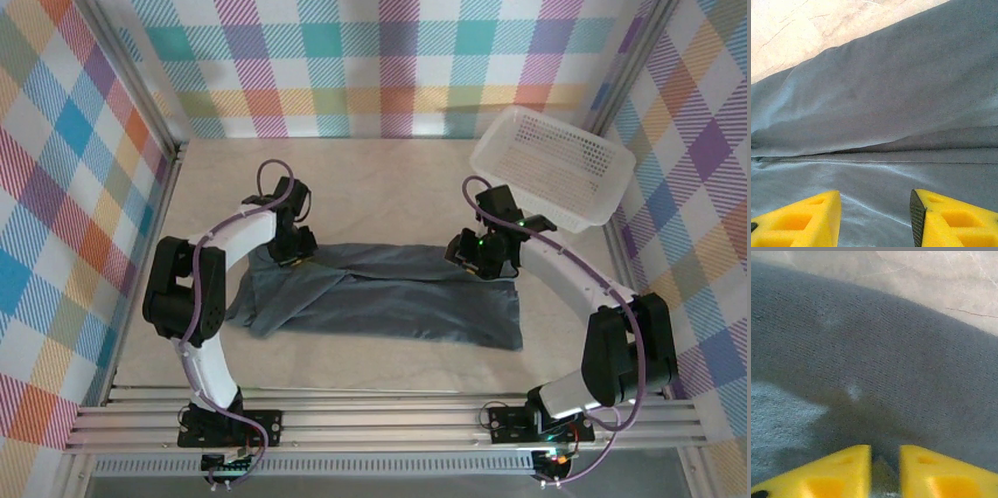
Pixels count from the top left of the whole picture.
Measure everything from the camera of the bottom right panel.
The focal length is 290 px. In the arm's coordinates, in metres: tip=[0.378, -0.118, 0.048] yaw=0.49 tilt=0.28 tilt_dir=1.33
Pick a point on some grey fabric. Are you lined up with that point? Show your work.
Grey fabric: at (872, 358)
Going straight down, the gripper lands at: (881, 449)
Offset right in the image ≈ -0.004 m
Offset up in the image ≈ 0.034 m
Image right, in the arm's axes = (cos(yaw), sin(yaw)) = (cos(0.49), sin(0.49)) = (0.882, 0.471)
Image up, in the arm's axes = (-sin(yaw), cos(yaw)) = (-0.471, 0.882)
Move = offset right · image right + offset up · image up = -0.004 · (0.882, 0.471) + 0.034 · (-0.471, 0.882) = (-0.020, 0.028) m
Goal = tip + move = (0.378, -0.118) + (-0.020, 0.028) = (0.358, -0.090) m
Length of the move = √((-0.020)² + 0.028²) = 0.034 m
Lined up (within 0.02 m)? 0.034 ≥ 0.02, so no
